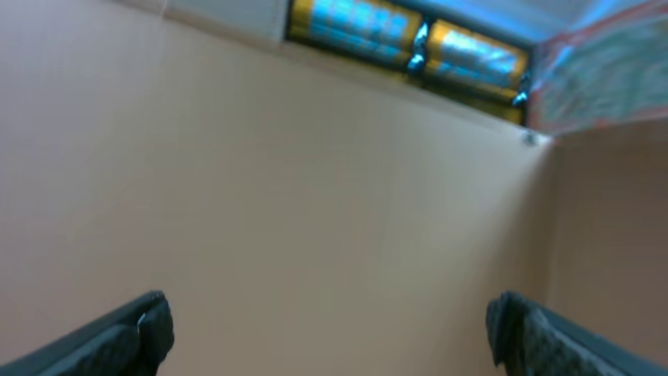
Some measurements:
(1) Tell me the distance from the camera to the spot at (163, 202). In centimetres, please. Just the number.
Solution: 59.1
(2) Tell me the distance from the camera to the spot at (266, 162). In centimetres, please. Just the number.
Solution: 66.0
(3) Tell me the distance from the camera to the spot at (97, 349). In centimetres, please. Just the number.
Solution: 6.7
(4) Tell me the distance from the camera to the spot at (364, 164). In centimetres, please. Just the number.
Solution: 74.4
